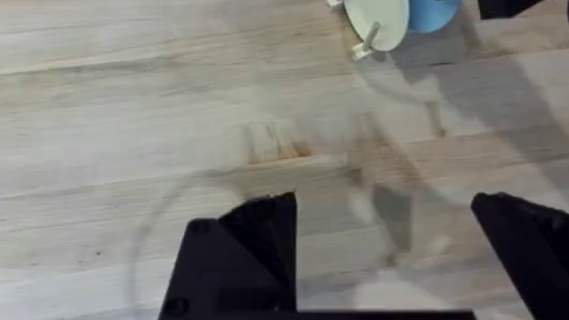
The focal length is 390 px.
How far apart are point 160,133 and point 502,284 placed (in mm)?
438

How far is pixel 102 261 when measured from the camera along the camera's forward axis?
433mm

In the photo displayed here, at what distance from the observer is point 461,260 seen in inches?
17.75

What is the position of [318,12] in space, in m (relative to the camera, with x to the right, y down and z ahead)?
(0.042, -0.178, 0.476)

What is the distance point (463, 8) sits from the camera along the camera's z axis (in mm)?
484

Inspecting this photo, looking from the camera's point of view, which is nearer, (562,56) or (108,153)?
(108,153)

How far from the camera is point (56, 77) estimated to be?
0.454 meters

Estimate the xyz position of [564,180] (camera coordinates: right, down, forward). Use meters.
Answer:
(0.343, 0.025, 0.467)

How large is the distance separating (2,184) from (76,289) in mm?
141

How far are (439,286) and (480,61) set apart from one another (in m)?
0.278

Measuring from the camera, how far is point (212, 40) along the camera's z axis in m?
0.466

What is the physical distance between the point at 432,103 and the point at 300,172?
7.15 inches

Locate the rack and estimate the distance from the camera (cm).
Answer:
(362,50), 45.8 cm

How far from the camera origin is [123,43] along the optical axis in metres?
0.462

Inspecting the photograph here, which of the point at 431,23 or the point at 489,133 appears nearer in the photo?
the point at 431,23

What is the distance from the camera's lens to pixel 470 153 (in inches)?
18.31

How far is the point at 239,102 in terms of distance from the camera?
1.508ft
